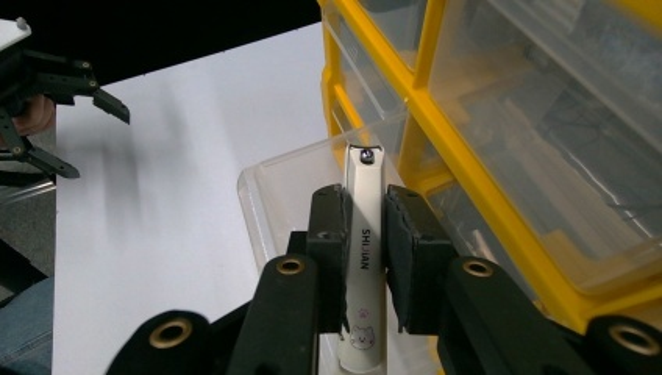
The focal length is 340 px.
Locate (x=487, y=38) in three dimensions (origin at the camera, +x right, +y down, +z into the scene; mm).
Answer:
(59, -56, 126)

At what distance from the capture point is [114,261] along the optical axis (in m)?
0.367

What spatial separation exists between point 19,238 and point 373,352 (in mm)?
1394

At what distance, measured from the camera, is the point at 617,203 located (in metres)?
0.103

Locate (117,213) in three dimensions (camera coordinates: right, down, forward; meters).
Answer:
(-0.251, 0.031, 0.398)

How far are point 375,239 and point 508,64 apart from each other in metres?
0.085

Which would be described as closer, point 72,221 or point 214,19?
point 72,221

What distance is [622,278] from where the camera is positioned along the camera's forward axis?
10.5 centimetres

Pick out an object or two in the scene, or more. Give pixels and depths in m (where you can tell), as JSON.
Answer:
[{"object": "slim white nail clipper", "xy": [366, 233], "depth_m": 0.090}, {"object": "pulled-out clear drawer", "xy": [289, 188]}]

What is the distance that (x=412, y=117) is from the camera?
0.632ft

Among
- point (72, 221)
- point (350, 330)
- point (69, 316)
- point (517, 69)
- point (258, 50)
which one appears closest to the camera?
point (350, 330)

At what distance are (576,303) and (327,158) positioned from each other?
12.7 centimetres

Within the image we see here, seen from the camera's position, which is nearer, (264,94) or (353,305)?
(353,305)

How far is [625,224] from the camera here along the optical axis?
10.2 centimetres

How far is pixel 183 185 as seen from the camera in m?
0.413

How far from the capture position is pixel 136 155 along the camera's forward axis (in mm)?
441

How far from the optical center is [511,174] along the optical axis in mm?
138

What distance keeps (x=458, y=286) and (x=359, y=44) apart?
0.633ft
